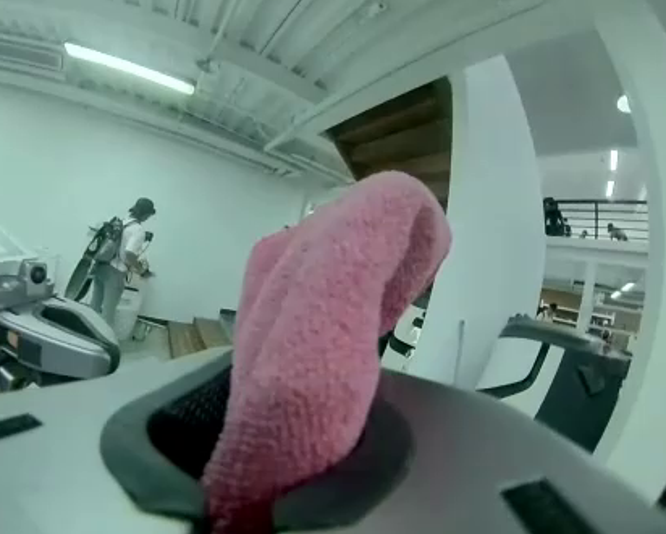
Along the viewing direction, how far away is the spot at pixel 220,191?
3079 mm

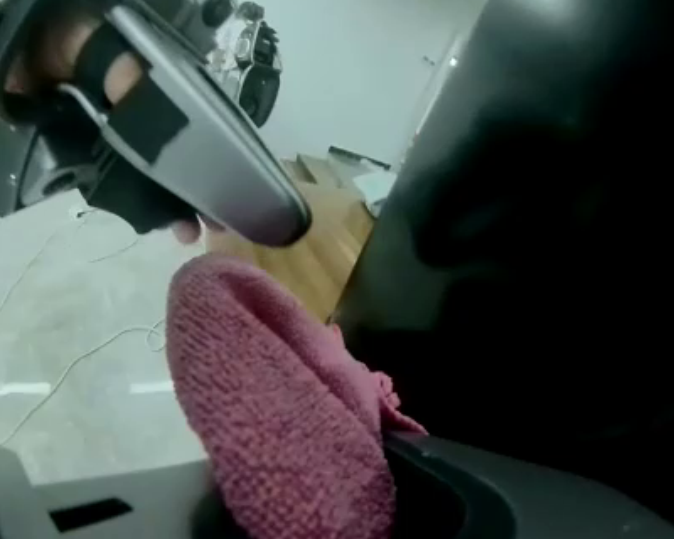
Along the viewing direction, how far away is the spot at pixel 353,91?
2805 mm

